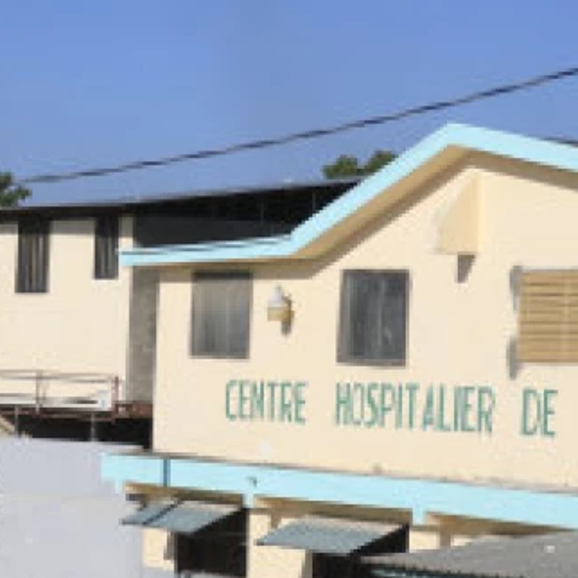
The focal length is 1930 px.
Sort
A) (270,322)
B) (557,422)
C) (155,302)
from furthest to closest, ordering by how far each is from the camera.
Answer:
(155,302) > (270,322) > (557,422)

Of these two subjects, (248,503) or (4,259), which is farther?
(4,259)

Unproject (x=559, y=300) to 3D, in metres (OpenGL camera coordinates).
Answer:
(2.97, -0.13, -21.36)

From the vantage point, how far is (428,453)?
2259cm

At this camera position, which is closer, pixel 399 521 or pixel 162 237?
pixel 399 521

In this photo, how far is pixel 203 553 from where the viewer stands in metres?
26.2

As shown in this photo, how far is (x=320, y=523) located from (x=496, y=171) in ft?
15.7

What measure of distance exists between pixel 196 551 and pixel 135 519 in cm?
116

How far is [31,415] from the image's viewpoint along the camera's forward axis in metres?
34.7

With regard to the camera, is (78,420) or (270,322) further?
(78,420)

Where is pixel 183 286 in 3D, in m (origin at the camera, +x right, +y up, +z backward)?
(-1.45, 0.04, -26.74)

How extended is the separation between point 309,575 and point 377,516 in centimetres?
163

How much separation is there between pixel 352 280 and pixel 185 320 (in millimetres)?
3478

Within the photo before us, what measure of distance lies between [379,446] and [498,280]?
8.70 ft

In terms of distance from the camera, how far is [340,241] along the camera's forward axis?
2426 centimetres

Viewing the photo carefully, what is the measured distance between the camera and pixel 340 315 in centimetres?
2415

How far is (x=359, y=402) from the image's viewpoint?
23.6 m

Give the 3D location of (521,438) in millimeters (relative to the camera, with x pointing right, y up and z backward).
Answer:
(2587, -1670, -21545)

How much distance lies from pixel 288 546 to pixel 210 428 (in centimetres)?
355

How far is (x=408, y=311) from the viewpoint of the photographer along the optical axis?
23175 mm

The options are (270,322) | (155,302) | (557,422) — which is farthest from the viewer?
(155,302)

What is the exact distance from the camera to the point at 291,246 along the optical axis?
2445 centimetres

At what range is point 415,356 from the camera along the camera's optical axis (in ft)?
75.4
